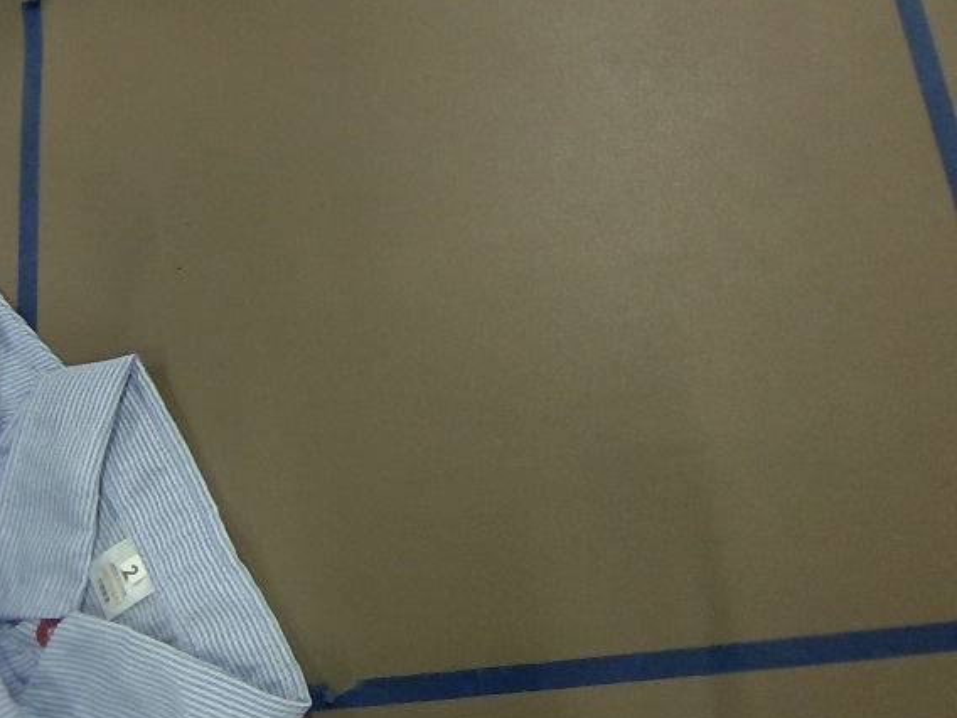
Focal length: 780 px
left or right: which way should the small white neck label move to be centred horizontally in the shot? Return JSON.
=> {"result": "right"}
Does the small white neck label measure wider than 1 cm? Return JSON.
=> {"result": true}
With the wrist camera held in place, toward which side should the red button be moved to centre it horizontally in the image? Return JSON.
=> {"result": "right"}
